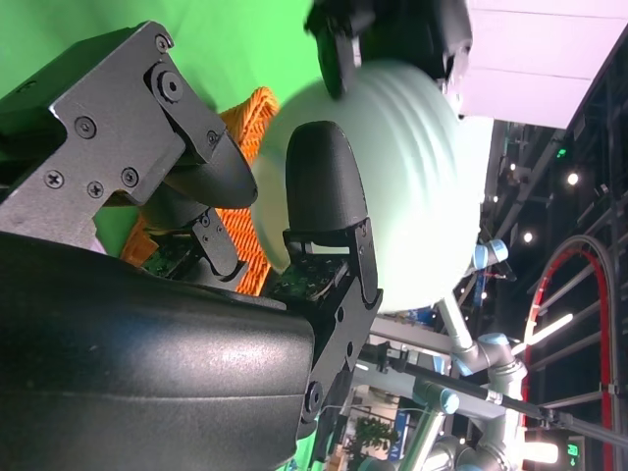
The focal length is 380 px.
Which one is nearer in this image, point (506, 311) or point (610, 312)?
point (610, 312)

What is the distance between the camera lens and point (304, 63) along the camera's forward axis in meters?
0.715

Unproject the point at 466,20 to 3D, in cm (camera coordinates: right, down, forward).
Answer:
(10.3, -15.1, 26.5)

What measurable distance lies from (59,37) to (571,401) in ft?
18.040

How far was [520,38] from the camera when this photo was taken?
7.398 ft

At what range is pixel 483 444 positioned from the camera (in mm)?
1521

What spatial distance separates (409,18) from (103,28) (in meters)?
0.234

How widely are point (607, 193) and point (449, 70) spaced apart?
516.9 cm

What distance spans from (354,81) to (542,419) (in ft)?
3.030

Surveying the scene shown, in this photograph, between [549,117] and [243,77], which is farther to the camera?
[549,117]

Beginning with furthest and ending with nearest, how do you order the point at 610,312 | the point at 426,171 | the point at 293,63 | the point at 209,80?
the point at 610,312 → the point at 293,63 → the point at 209,80 → the point at 426,171

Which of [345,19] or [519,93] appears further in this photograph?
[519,93]

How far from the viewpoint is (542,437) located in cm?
408.0

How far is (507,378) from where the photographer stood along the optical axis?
1.589 meters

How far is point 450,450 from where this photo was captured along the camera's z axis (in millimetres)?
1525

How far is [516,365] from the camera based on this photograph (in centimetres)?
161.3

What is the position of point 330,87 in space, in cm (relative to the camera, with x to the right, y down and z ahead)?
(0.7, -9.4, 24.4)

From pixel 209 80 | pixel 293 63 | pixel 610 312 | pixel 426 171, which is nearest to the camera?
pixel 426 171

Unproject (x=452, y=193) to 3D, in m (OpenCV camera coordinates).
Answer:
(0.081, -0.025, 0.232)

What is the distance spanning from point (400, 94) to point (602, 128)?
5.704 meters

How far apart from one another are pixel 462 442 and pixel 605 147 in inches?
177.74

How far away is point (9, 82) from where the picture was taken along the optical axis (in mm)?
237

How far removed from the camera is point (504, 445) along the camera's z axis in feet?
4.897
